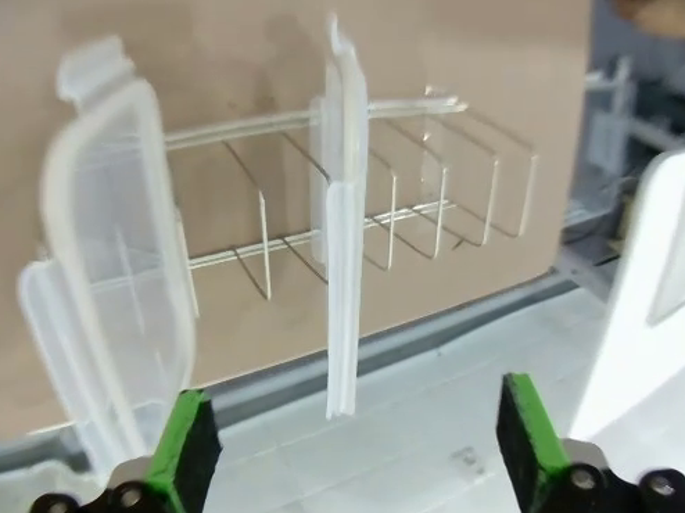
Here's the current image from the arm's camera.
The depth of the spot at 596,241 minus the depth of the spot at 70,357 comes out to 183.1 cm.
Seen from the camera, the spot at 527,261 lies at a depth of 51.6 cm.
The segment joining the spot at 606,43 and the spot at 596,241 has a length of 84.5 cm.
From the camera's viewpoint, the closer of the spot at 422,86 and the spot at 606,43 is the spot at 422,86.
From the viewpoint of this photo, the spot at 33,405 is 34.7 cm away.
